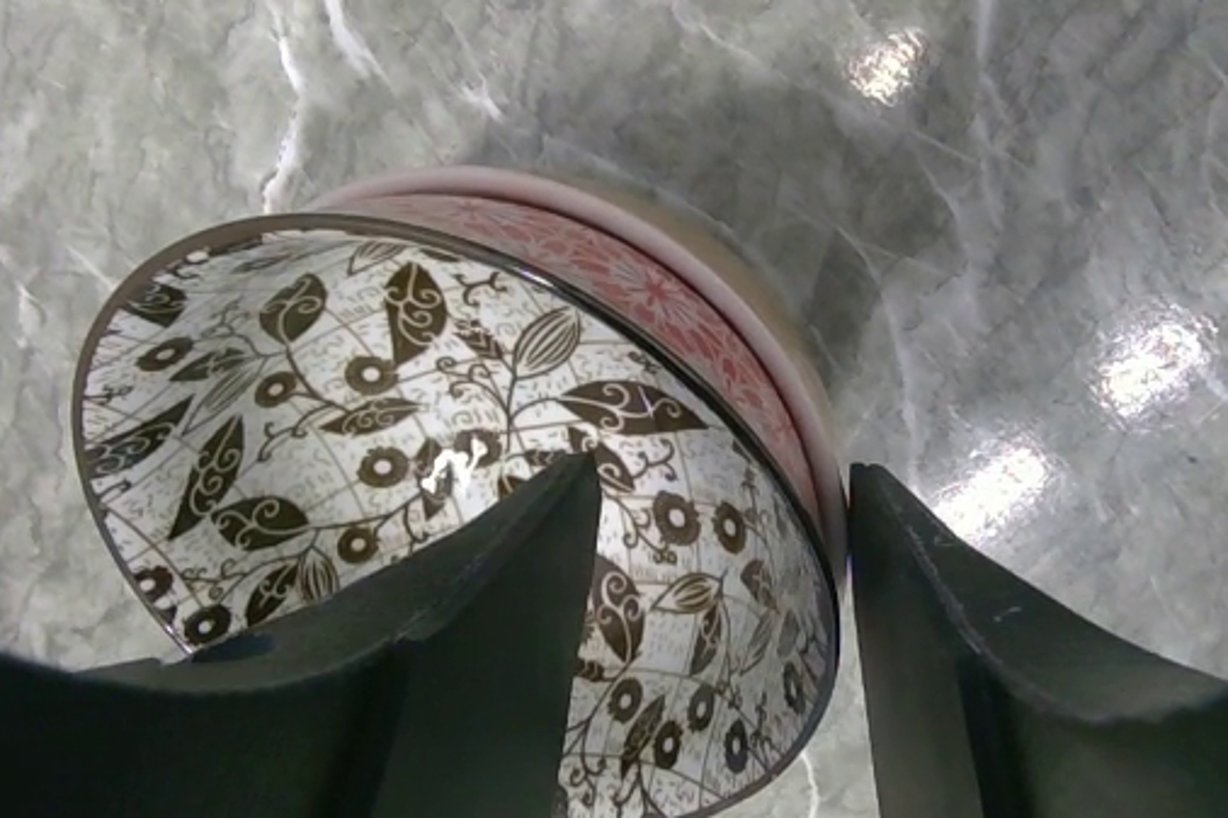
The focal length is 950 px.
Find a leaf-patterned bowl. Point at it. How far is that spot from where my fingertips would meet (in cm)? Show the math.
Where the fingertips would meet: at (720, 480), depth: about 14.9 cm
Leaf-patterned bowl: at (316, 392), depth: about 17.1 cm
Ahead = object depth - fingertip depth = 17.1 - 14.9 = 2.2 cm
Right of the fingertips: about -7.4 cm
Down from the fingertips: about -1.3 cm
Distance = sqrt(ahead^2 + right^2 + down^2) = sqrt(2.2^2 + (-7.4)^2 + (-1.3)^2) = 7.8 cm
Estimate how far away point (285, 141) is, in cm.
21.0
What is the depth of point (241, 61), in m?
0.20
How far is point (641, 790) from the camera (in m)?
0.17
